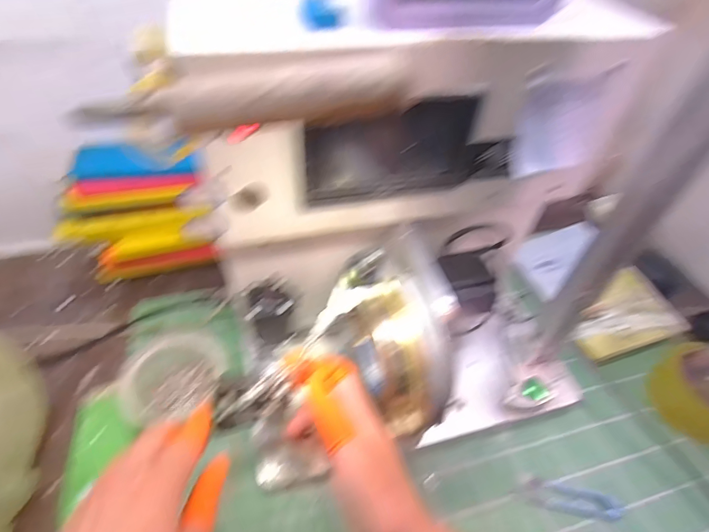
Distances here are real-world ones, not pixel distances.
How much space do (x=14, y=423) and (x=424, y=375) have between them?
1.259 ft

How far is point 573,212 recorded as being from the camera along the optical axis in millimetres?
637

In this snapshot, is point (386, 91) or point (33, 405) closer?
point (386, 91)

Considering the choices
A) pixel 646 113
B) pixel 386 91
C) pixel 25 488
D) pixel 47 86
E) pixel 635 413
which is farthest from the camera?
pixel 47 86

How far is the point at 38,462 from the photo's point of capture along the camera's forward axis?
385 mm

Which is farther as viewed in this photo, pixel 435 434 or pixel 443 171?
pixel 435 434

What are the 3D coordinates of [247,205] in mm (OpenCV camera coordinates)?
(-82, -47, 319)

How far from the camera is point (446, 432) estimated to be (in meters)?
0.420

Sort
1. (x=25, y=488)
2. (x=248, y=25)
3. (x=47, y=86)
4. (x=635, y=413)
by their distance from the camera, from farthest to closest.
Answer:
1. (x=47, y=86)
2. (x=635, y=413)
3. (x=25, y=488)
4. (x=248, y=25)

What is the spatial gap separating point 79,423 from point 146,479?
0.769ft

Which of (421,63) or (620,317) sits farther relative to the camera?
(620,317)

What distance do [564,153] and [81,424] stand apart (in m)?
0.530

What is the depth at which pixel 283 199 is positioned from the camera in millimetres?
322

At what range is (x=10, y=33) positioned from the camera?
448mm

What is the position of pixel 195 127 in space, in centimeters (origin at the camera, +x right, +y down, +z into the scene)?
(-5.9, -5.1, 15.4)

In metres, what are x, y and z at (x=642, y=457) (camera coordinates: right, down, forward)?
(0.299, 0.198, 0.429)

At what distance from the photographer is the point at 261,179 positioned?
12.01 inches

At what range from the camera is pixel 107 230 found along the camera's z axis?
51.0 centimetres

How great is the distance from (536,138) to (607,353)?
304mm

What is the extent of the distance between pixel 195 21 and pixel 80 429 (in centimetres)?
39.6

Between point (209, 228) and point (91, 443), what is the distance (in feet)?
0.864

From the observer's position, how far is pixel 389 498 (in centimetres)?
26.6

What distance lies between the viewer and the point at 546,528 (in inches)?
15.20
